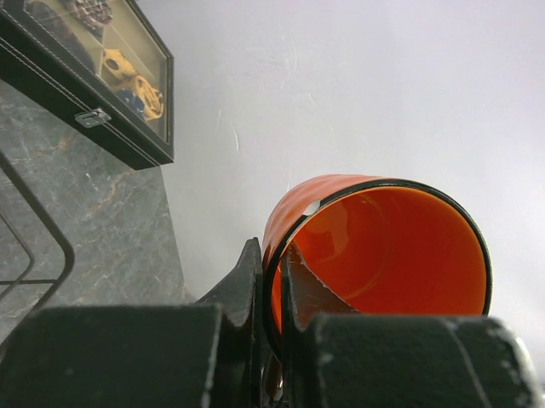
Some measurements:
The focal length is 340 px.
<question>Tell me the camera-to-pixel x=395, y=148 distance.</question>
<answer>About 27.5 in.</answer>
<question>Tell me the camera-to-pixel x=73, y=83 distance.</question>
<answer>About 15.7 in.</answer>
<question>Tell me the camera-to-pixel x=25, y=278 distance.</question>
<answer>About 14.5 in.</answer>
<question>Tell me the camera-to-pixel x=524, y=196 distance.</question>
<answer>About 26.6 in.</answer>
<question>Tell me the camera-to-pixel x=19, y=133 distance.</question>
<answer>About 15.3 in.</answer>
